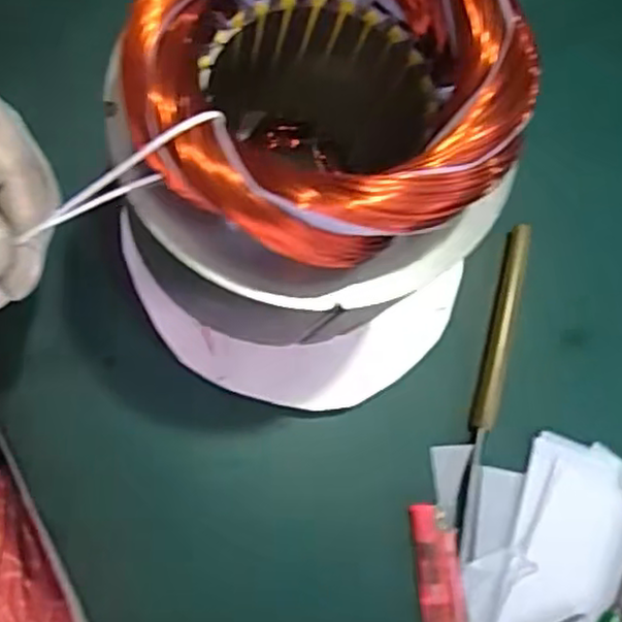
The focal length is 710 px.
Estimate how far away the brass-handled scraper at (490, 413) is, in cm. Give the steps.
Endpoints: (520, 224), (459, 555)
Real size: about 18.0 cm
Apparent size = sqrt((520 - 459)^2 + (555 - 224)^2) = 337 px
Depth = focal length * real size / apparent size = 710 * 18.0 / 337 = 37.9 cm
